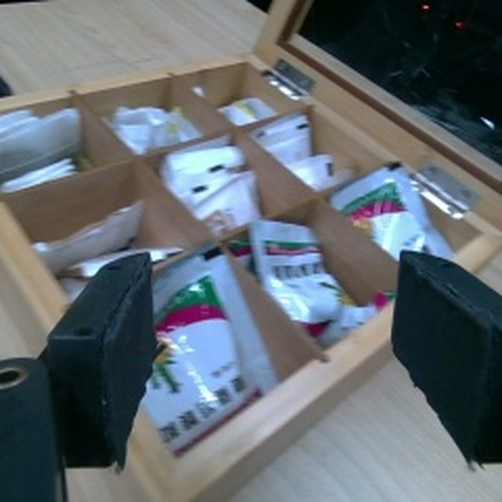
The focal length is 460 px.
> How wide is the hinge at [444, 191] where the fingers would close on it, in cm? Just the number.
2.1
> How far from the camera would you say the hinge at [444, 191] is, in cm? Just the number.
27.1
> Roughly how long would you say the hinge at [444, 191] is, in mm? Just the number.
37
